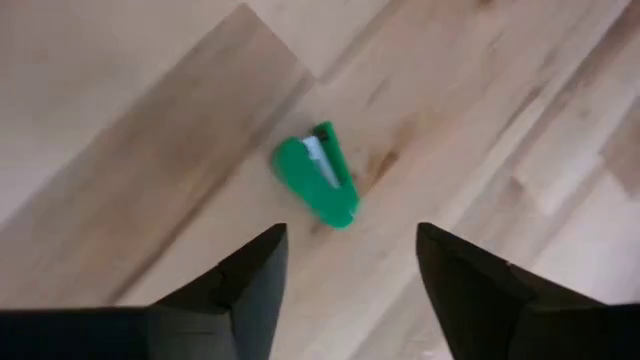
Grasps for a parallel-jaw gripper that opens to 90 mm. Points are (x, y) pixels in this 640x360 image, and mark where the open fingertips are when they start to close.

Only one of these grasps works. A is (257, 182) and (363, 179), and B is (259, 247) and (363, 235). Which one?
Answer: A

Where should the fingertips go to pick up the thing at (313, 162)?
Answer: [[259, 202], [364, 160]]

